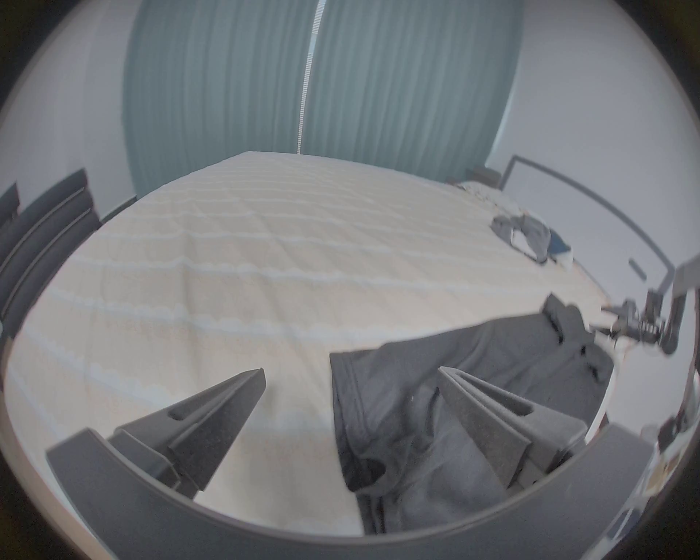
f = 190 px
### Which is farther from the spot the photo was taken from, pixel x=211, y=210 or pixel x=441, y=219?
Pixel x=441, y=219.

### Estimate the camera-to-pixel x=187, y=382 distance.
~0.106 m.

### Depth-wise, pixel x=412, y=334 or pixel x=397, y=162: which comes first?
Pixel x=412, y=334.

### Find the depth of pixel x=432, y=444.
~0.106 m.

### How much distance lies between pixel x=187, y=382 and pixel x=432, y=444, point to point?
~0.192 m.

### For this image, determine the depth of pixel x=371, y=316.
~0.199 m.

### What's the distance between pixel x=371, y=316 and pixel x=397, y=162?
~1.660 m.

